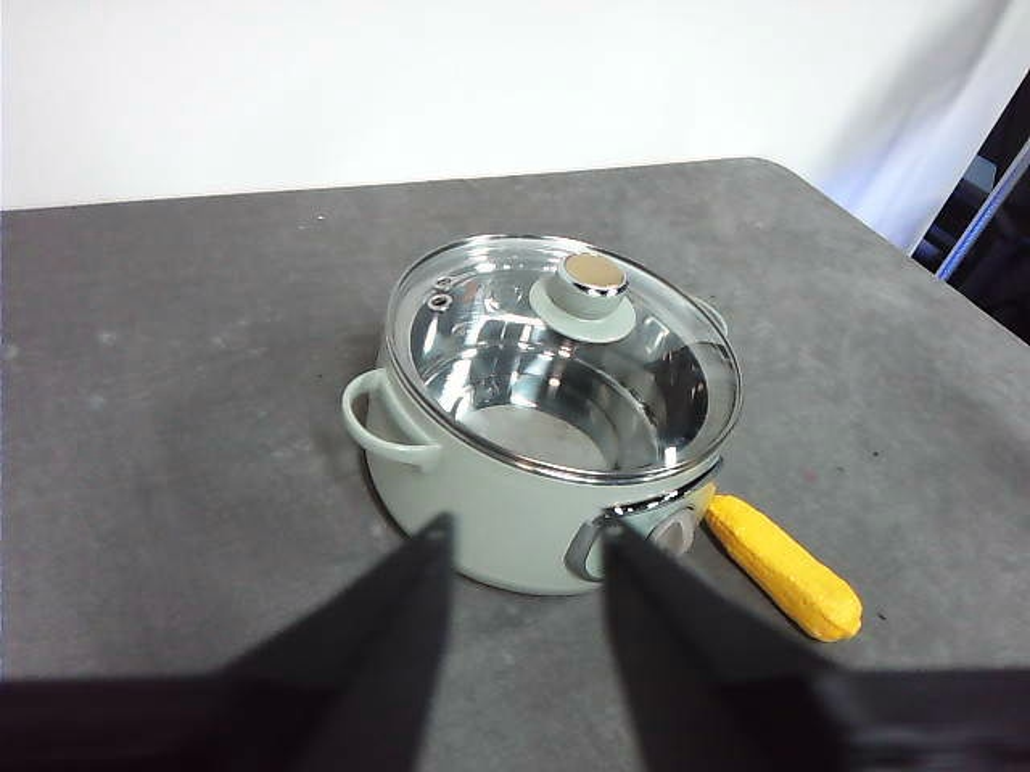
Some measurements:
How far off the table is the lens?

0.431 m

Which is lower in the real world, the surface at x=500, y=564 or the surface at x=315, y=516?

The surface at x=315, y=516

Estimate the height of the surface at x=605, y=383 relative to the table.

0.066 m

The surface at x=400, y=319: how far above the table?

0.136 m

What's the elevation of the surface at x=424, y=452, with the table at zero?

0.118 m

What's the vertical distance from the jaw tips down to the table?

0.323 m

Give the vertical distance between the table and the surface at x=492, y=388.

0.032 m

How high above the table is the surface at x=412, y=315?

0.133 m

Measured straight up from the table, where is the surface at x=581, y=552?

0.077 m

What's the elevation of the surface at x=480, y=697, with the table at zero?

0.000 m

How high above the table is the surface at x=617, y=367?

0.083 m

